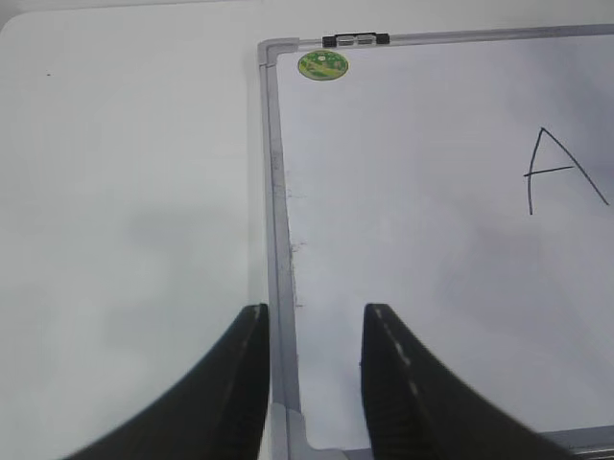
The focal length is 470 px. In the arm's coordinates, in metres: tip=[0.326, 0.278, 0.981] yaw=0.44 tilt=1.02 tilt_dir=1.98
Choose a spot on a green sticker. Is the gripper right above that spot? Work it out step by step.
Green sticker: pixel (324, 66)
Where the gripper would land: below the picture
Gap right in the picture ≈ 0.023 m
Gap up in the picture ≈ 0.400 m
Picture right, in the arm's axes = (cos(yaw), sin(yaw)) = (cos(0.44), sin(0.44)) = (0.905, 0.426)
Picture up, in the arm's axes = (-sin(yaw), cos(yaw)) = (-0.426, 0.905)
Move = gap right × picture right + gap up × picture up = 0.023 × (0.905, 0.426) + 0.400 × (-0.426, 0.905) = (-0.150, 0.372) m
Goal = tip + move = (0.326, 0.278) + (-0.150, 0.372) = (0.176, 0.650) m
Distance to move = √((-0.150)² + 0.372²) = 0.401 m
Lined up (within 0.02 m)? 0.401 ≥ 0.02, so no
